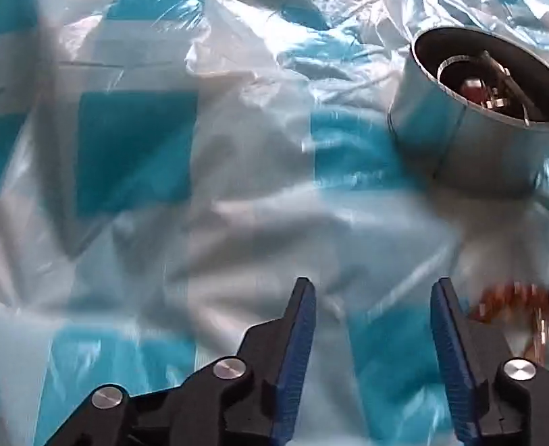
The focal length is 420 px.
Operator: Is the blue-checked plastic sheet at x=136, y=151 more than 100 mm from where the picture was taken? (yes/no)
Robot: yes
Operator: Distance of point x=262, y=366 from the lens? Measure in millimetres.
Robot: 87
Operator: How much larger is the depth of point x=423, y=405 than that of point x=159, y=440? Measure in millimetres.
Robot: 60
